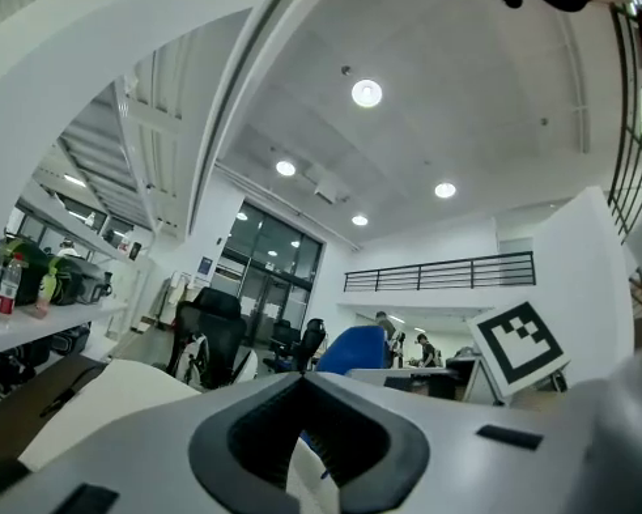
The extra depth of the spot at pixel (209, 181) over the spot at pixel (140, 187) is four hundred thirty-two centimetres.
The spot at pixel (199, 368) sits eighty-two centimetres from the camera.
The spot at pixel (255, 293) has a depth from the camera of five hundred eighty-nine centimetres.
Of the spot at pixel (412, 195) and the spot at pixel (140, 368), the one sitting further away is the spot at pixel (412, 195).
